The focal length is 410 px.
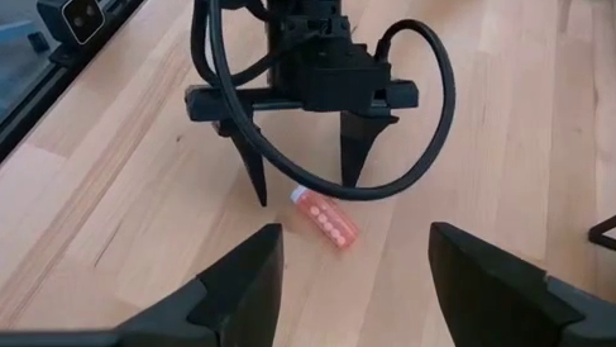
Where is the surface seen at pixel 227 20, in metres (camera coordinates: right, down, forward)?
(-0.090, -0.171, 0.459)

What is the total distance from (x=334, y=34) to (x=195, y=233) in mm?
191

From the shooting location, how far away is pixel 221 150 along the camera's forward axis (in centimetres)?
37.8

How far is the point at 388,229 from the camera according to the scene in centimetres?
35.7

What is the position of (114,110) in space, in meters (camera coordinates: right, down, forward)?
(-0.182, -0.059, 0.388)

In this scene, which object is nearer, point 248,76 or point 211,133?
point 248,76

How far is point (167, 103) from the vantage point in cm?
39.8

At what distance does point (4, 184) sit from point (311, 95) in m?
0.27

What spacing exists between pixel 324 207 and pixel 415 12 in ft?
0.97

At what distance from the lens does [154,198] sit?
0.35m

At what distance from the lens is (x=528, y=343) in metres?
0.06

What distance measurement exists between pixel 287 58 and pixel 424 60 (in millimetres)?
238

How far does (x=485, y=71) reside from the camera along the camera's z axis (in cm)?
46.4

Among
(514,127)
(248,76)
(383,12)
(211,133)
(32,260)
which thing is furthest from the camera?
(383,12)

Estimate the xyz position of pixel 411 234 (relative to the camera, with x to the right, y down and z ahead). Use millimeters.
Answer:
(91, 54, 357)

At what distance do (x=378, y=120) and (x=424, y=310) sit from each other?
15.7 centimetres

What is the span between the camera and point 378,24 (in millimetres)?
483

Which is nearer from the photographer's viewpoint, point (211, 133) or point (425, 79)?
point (211, 133)

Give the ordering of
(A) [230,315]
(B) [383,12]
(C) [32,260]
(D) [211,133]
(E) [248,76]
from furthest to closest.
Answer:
1. (B) [383,12]
2. (D) [211,133]
3. (C) [32,260]
4. (E) [248,76]
5. (A) [230,315]

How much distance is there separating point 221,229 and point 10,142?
0.21 meters

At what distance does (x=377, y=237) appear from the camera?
35.3 cm

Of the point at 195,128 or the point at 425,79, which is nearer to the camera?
the point at 195,128

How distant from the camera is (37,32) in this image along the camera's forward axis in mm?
1411
